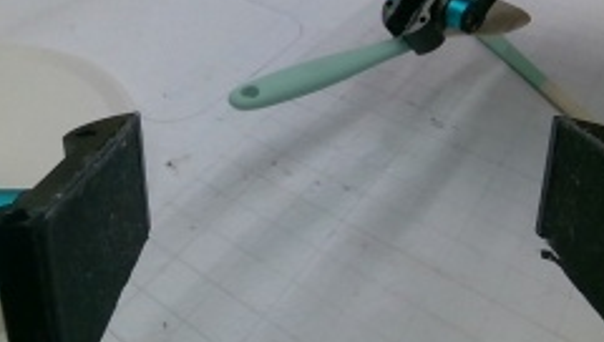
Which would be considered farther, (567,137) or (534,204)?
(534,204)

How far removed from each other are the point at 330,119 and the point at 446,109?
67 millimetres

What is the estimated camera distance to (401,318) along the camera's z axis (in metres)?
0.216

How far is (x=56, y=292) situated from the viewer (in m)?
0.066

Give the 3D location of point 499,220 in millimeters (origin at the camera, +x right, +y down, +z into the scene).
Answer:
(89, 22, 252)

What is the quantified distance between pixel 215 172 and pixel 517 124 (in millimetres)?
167

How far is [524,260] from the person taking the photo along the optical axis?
0.237 m

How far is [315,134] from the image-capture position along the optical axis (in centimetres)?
29.1

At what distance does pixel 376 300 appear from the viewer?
22.1 centimetres

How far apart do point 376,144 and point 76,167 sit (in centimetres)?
22.2

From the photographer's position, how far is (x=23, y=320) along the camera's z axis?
0.217 feet

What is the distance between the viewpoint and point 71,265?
0.231 ft

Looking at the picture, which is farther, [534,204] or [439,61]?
[439,61]

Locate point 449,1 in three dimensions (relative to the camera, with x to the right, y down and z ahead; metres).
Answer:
(0.070, -0.081, 0.254)

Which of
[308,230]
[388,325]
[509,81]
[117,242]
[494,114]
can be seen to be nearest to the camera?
[117,242]

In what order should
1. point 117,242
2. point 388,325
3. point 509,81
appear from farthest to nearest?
point 509,81
point 388,325
point 117,242

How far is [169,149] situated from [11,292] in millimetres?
218

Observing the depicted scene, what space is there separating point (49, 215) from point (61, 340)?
1.6 centimetres

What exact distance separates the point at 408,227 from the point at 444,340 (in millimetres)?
54

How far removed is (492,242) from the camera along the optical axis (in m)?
0.244

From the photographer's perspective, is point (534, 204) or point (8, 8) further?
point (8, 8)

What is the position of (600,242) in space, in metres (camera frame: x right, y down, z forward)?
(0.046, 0.011, 0.087)

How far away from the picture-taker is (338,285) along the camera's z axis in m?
0.225
